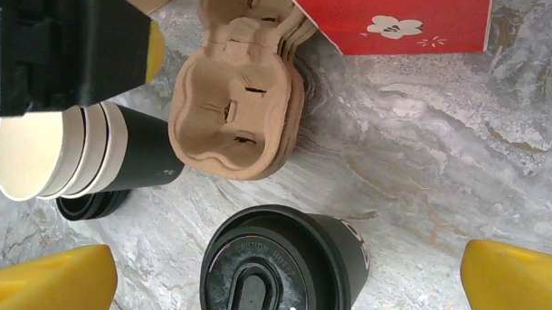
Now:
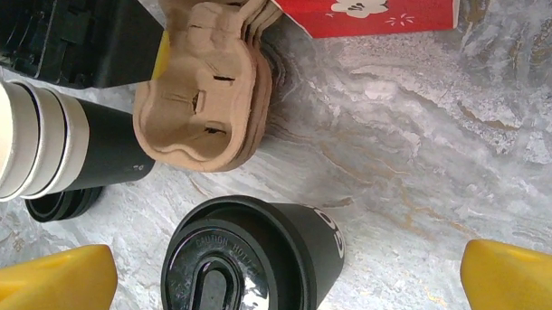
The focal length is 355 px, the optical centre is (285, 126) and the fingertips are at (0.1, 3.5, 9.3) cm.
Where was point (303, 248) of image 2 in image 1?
[339, 258]
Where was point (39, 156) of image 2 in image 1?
[83, 159]
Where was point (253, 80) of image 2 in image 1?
[288, 94]
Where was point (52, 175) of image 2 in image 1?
[92, 177]
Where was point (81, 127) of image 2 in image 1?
[121, 132]
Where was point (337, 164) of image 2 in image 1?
[363, 177]
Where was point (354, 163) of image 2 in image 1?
[380, 177]
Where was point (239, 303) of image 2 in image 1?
[277, 308]
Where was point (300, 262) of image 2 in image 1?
[337, 272]
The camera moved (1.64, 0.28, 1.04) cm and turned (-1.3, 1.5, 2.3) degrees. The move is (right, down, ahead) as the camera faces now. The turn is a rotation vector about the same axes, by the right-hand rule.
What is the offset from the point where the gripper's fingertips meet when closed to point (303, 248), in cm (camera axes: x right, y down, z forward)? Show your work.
Match in image 1: (339, 258)
Lens distortion: small
With the camera's turn undone = (339, 258) rotated by (1.3, -1.5, -2.3) degrees = (334, 246)
Parallax in x = 334 - 303 = 31 px
Pixels from centre = 334 - 285 = 49 px
Depth = (focal length * move right - pixels from centre * move ahead) / parallax = (355 * 1.64 - 49 * 1.04) / 31 = (582.2 - 50.96) / 31 = 531.24 / 31 = 17.1 cm
Right of the camera = (x - centre x) * depth / focal length = (303 - 285) * 17.1 / 355 = 0.9 cm
Down from the camera = (y - centre y) * depth / focal length = (248 - 126) * 17.1 / 355 = 5.9 cm
From the fingertips = (right, down, depth) - fingertips = (0.9, 5.9, 17.1) - (0.1, 3.5, 9.3) = (0.8, 2.4, 7.8) cm
Between the fingers? no
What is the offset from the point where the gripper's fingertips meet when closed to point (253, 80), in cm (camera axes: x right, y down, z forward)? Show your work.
Match in image 1: (288, 94)
Lens distortion: small
With the camera's turn undone = (288, 94) rotated by (1.3, -1.5, -2.3) degrees = (277, 86)
Parallax in x = 277 - 253 = 24 px
Pixels from centre = 277 - 285 = -8 px
Depth = (focal length * move right - pixels from centre * move ahead) / parallax = (355 * 1.64 - (-8) * 1.04) / 24 = (582.2 - (-8.32)) / 24 = 590.52 / 24 = 24.6 cm
Right of the camera = (x - centre x) * depth / focal length = (253 - 285) * 24.6 / 355 = -2.2 cm
Down from the camera = (y - centre y) * depth / focal length = (80 - 126) * 24.6 / 355 = -3.2 cm
From the fingertips = (right, down, depth) - fingertips = (-2.2, -3.2, 24.6) - (0.1, 3.5, 9.3) = (-2.3, -6.7, 15.3) cm
Between the fingers? no
